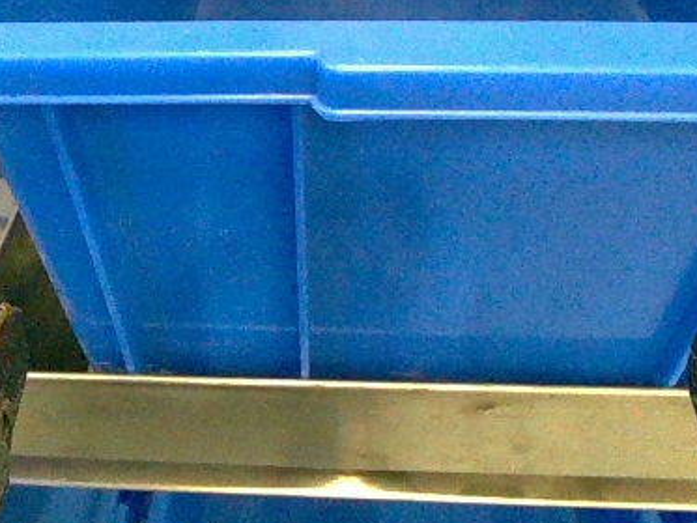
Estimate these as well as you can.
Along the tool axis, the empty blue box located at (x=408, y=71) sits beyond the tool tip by 7.7 centimeters.
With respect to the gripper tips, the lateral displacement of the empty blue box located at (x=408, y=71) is 1.6 centimeters to the right.
